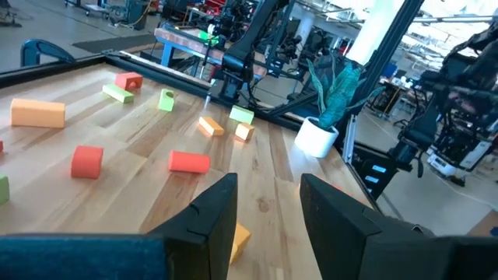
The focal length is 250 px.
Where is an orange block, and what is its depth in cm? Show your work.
Location: (33, 113)
Edge pixels: (37, 126), (38, 101)
Span in pixels = sqrt((38 - 37)**2 + (126 - 101)**2) = 25 px
Real span ~ 3.7 cm
Depth = focal length * real span / span in pixels = 250 * 3.7 / 25 = 37.0 cm
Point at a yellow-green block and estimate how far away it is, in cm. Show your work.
Location: (243, 115)
Edge pixels: (231, 111), (252, 118)
Span in pixels = sqrt((252 - 231)**2 + (118 - 111)**2) = 22 px
Real span ~ 6.1 cm
Depth = focal length * real span / span in pixels = 250 * 6.1 / 22 = 69.3 cm
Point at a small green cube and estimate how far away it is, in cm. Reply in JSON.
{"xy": [166, 99], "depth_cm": 58.0}
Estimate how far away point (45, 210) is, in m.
0.263
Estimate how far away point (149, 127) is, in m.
0.490
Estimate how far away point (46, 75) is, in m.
0.515
